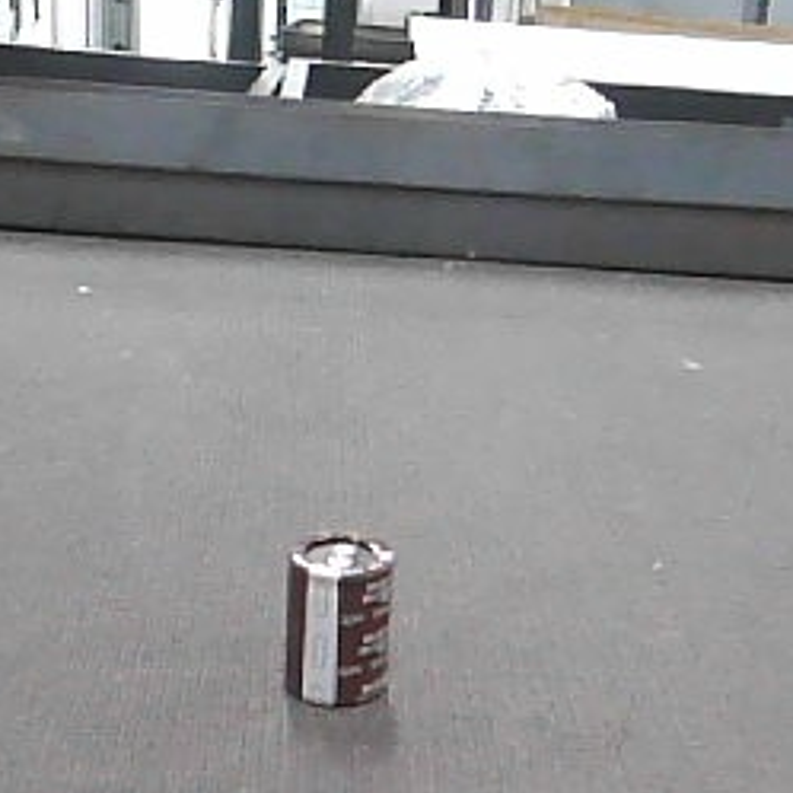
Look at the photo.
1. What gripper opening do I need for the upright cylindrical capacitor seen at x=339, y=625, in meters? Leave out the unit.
0.028
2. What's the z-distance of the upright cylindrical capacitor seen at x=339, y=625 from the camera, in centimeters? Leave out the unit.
42.8
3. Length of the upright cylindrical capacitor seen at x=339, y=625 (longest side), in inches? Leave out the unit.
1.9
